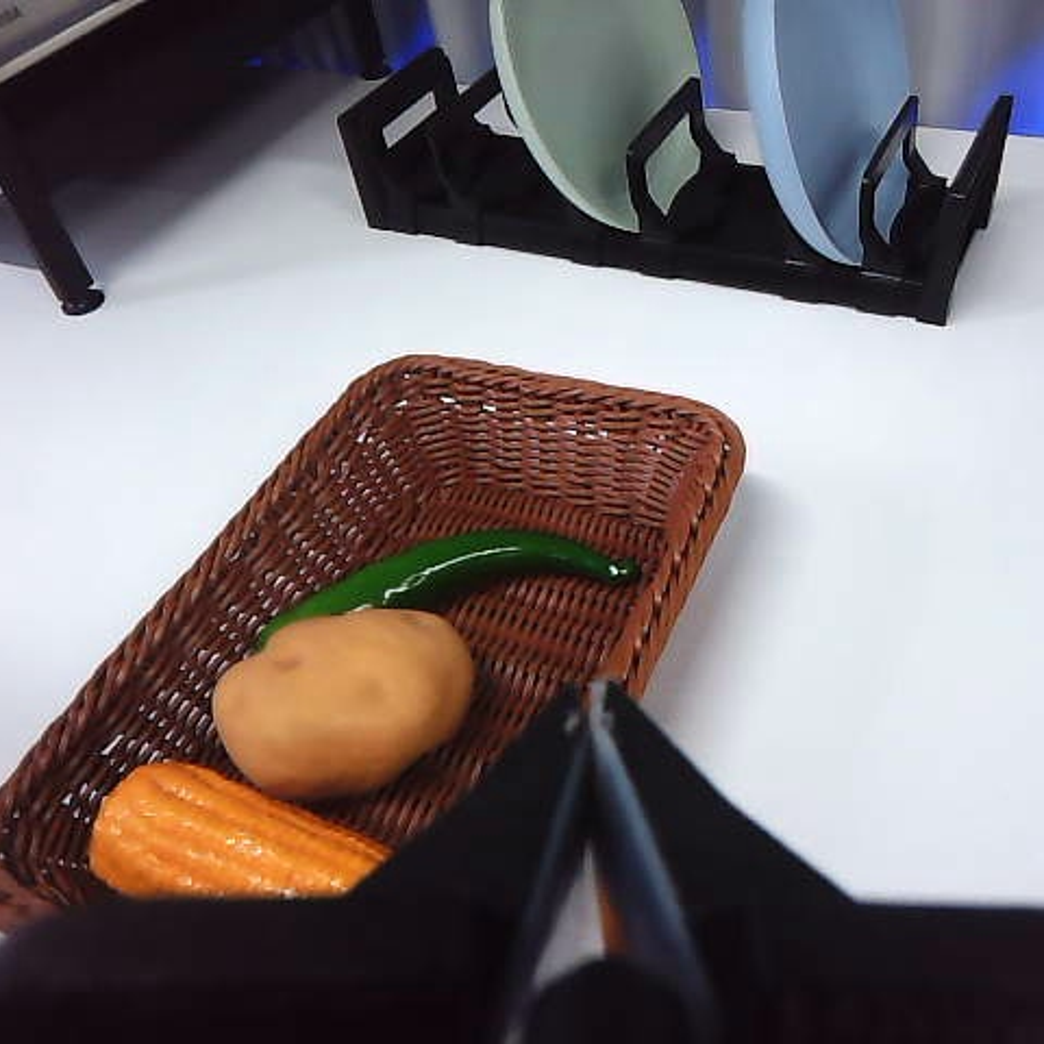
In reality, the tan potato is 92 mm wide.
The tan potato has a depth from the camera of 345 mm.
